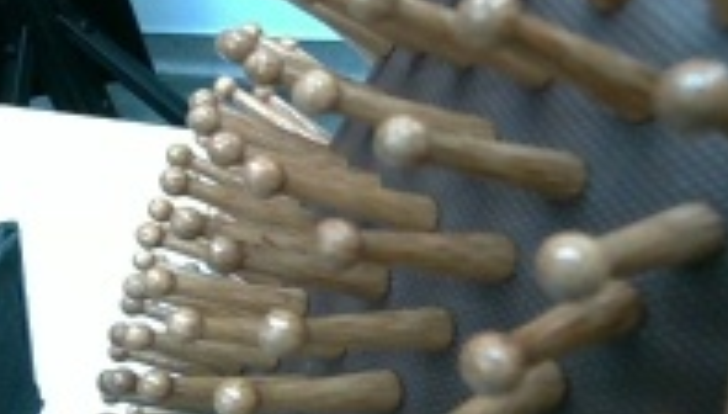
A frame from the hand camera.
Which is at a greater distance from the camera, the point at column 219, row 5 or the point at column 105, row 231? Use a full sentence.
Ranking the point at column 219, row 5 and the point at column 105, row 231 by depth, the farther comes out as the point at column 219, row 5.
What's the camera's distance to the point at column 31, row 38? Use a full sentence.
In camera coordinates, the point at column 31, row 38 has a depth of 1.37 m.
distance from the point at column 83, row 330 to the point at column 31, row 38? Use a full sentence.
The point at column 83, row 330 and the point at column 31, row 38 are 1.20 m apart.
